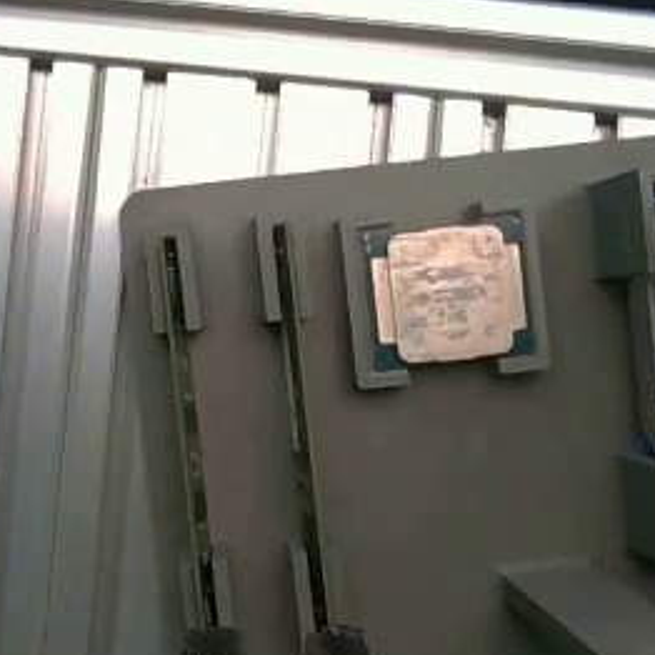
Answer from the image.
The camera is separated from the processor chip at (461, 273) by 322 millimeters.
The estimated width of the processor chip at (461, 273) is 43 millimeters.
